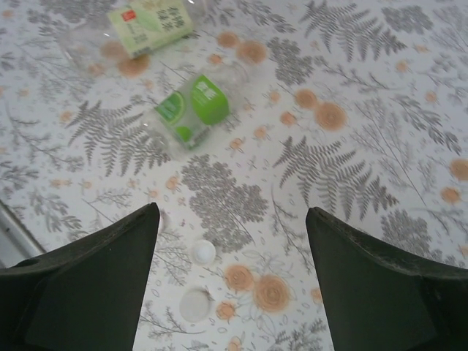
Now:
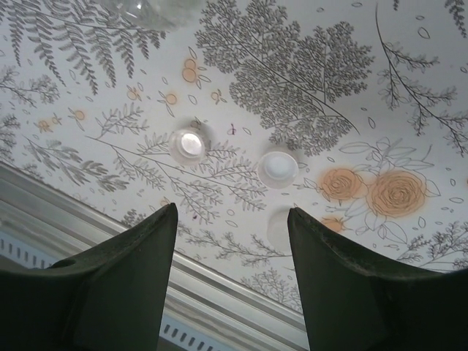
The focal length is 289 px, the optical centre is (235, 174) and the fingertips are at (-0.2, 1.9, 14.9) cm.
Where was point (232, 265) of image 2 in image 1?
[140, 335]
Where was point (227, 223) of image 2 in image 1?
[152, 292]
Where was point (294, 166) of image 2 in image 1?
[213, 256]
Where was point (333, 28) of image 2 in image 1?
[252, 186]
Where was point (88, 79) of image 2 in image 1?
[107, 167]
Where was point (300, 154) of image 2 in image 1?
[218, 250]
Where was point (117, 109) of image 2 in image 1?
[115, 189]
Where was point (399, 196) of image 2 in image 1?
[273, 295]
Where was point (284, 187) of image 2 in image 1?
[202, 271]
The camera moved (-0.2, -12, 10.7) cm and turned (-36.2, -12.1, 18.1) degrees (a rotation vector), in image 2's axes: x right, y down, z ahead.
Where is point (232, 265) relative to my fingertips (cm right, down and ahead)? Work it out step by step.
In image 1: (140, 335)
Lens distortion: small
Corrected for the turn = (140, 335) rotated by (36.2, 12.1, -18.1) degrees = (232, 147)
Shift in y = 147 - 265 = -118 px
Pixels from centre = 147 - 174 = -27 px
Depth = (focal length · move down - pixels from centre · move ahead) / shift = (289 · (-12) - (-27) · 10.7) / (-118) = (-3468 - (-288.9)) / (-118) = -3179.1 / (-118) = 26.9 cm
Right of the camera = (x - centre x) · depth / focal length = (232 - 235) · 26.9 / 289 = -0.3 cm
Down from the camera = (y - centre y) · depth / focal length = (265 - 174) · 26.9 / 289 = 8.5 cm
From the fingertips = (right, down, depth) - fingertips = (-0.3, 8.5, 26.9) - (-0.2, 1.9, 14.9) = (-0.1, 6.6, 12.0) cm
Between the fingers? no
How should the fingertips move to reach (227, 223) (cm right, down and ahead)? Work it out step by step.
In image 1: (152, 292)
Lens distortion: small
Corrected for the turn = (152, 292) rotated by (36.2, 12.1, -18.1) degrees = (228, 112)
Shift in y = 112 - 223 = -111 px
Pixels from centre = 112 - 174 = -62 px
Depth = (focal length · move down - pixels from centre · move ahead) / shift = (289 · (-12) - (-62) · 10.7) / (-111) = (-3468 - (-663.4)) / (-111) = -2804.6 / (-111) = 25.3 cm
Right of the camera = (x - centre x) · depth / focal length = (227 - 235) · 25.3 / 289 = -0.7 cm
Down from the camera = (y - centre y) · depth / focal length = (223 - 174) · 25.3 / 289 = 4.3 cm
From the fingertips = (right, down, depth) - fingertips = (-0.7, 4.3, 25.3) - (-0.2, 1.9, 14.9) = (-0.5, 2.4, 10.4) cm
Between the fingers? no
